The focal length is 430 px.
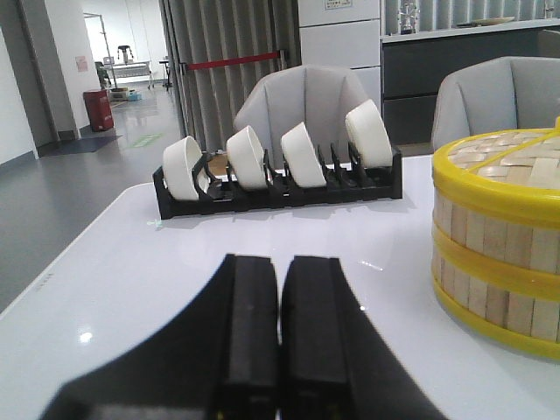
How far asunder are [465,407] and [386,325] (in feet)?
0.34

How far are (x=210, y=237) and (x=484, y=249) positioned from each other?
38.8cm

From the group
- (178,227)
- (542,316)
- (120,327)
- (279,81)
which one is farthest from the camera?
(279,81)

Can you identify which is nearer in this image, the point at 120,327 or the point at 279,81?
the point at 120,327

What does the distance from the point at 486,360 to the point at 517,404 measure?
47 mm

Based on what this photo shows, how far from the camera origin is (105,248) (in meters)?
0.64

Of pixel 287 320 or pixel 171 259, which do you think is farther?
pixel 171 259

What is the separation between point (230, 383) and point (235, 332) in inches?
0.51

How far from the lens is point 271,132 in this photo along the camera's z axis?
1540mm

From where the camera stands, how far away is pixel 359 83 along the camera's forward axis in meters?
1.46

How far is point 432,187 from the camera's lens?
734mm

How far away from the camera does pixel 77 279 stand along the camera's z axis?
555mm

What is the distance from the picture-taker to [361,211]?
673 mm

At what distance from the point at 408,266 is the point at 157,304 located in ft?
0.95

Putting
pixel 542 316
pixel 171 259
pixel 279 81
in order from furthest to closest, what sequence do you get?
pixel 279 81, pixel 171 259, pixel 542 316

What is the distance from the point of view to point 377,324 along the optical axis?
1.352 ft

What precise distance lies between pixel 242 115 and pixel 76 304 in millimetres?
1064

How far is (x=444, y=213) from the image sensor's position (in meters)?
0.40

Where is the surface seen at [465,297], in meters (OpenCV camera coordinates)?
(0.168, 0.096, 0.391)

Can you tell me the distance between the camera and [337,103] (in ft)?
4.84

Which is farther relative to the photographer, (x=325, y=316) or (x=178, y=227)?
(x=178, y=227)

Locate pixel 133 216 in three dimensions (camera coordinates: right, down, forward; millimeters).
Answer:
(-255, 45, 745)

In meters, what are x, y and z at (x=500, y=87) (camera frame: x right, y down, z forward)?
(0.541, -0.252, 1.062)
